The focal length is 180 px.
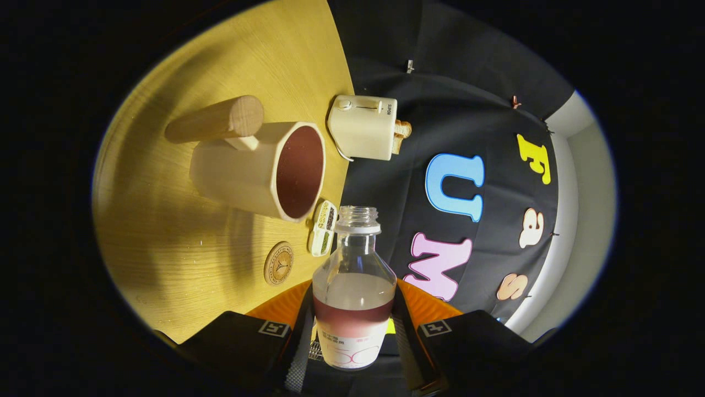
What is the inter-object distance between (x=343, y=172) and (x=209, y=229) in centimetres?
51.7

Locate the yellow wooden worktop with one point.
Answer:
(182, 248)

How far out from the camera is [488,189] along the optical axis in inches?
26.65

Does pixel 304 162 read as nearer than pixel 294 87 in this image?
Yes

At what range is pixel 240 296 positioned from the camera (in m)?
0.166

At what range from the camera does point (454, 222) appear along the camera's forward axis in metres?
0.685

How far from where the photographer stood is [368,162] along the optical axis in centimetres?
73.4

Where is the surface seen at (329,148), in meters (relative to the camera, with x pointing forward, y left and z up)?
(0.436, 0.072, 0.169)

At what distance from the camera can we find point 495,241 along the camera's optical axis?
0.658 metres

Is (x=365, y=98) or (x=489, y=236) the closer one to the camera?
(x=365, y=98)

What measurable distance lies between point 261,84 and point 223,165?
6.86 inches

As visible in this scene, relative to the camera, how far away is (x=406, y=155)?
2.372 feet

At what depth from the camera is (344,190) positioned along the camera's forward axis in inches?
28.93

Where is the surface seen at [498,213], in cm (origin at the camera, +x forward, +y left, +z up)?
(66.4, -67.0, -4.3)

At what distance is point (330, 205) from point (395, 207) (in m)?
0.350

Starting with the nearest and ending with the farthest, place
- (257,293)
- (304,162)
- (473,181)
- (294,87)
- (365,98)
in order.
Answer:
(304,162), (257,293), (294,87), (365,98), (473,181)

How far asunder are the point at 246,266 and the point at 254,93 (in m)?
0.249

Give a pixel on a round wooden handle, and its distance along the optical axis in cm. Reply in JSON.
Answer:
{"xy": [244, 116], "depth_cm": 4.8}

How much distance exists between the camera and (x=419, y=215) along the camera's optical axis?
701 mm
